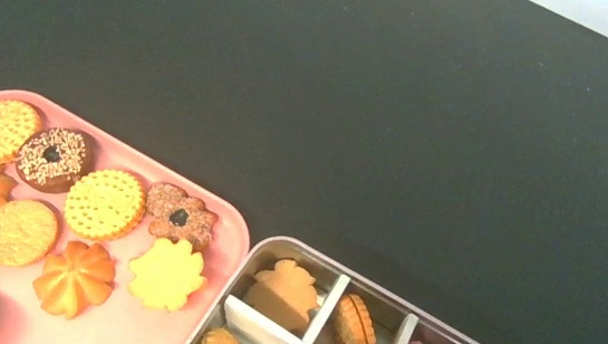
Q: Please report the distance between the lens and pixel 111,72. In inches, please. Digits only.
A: 14.9
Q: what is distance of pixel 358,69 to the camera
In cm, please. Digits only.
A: 40.5
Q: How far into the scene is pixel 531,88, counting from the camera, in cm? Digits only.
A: 41.4
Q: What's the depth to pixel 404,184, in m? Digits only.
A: 0.351
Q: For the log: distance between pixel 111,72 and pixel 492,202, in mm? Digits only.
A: 306
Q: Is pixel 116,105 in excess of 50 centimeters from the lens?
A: Nope
